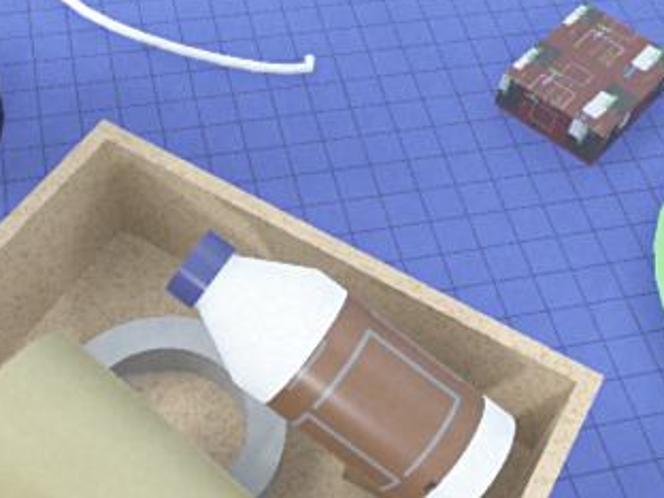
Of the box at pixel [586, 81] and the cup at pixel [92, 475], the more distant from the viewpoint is the box.
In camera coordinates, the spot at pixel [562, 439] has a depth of 38.2 centimetres.
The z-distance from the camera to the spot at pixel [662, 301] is 49.6 centimetres.
